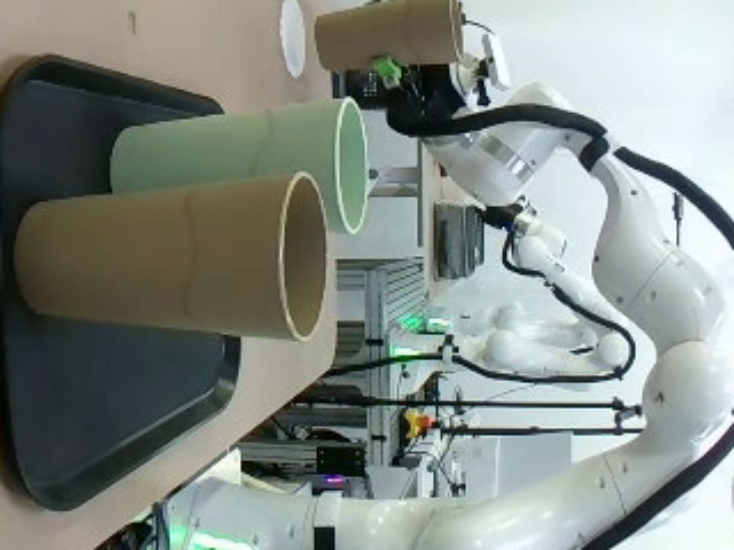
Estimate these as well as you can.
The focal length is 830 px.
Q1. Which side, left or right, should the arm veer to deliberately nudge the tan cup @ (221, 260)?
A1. left

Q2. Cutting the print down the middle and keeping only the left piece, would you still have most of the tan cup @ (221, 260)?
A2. yes

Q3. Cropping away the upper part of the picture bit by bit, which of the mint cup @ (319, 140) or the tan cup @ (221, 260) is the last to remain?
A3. the tan cup

